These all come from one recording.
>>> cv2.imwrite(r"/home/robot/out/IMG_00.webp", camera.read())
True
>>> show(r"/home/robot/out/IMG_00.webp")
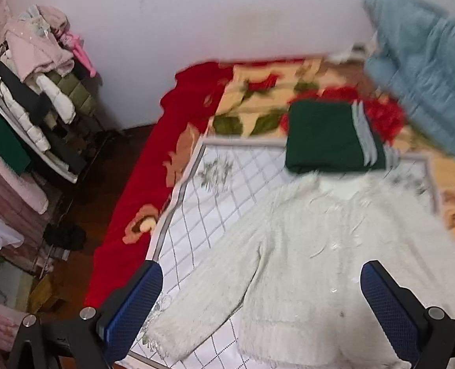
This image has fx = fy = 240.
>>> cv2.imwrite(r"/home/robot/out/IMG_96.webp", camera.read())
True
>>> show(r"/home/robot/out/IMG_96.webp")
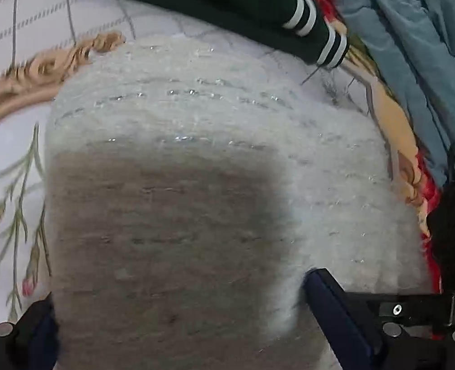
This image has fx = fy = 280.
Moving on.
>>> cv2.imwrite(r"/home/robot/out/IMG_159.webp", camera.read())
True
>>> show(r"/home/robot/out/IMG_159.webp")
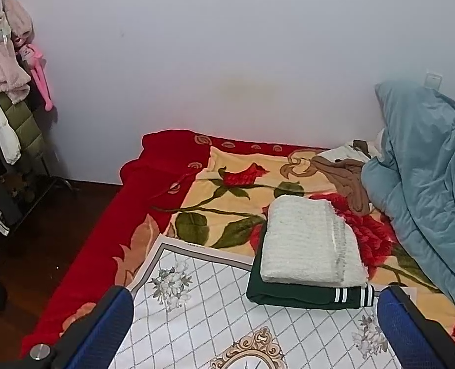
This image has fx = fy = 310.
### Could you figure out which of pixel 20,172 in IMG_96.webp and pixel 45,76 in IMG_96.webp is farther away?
pixel 45,76 in IMG_96.webp

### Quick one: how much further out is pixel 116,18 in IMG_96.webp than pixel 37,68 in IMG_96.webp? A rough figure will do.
5 cm

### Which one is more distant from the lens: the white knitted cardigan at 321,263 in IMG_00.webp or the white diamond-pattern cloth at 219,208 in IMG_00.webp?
the white diamond-pattern cloth

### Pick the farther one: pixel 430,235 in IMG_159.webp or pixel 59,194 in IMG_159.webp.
pixel 59,194 in IMG_159.webp

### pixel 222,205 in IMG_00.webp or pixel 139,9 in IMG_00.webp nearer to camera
pixel 222,205 in IMG_00.webp

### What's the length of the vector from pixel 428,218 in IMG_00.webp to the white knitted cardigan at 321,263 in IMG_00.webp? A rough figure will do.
32 cm

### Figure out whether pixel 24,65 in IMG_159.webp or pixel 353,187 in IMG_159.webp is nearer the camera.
pixel 353,187 in IMG_159.webp

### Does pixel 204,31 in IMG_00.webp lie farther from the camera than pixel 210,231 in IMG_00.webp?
yes

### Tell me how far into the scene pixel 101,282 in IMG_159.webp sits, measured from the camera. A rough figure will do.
82 cm

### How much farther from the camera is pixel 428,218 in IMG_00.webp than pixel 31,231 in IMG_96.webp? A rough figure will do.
33 cm

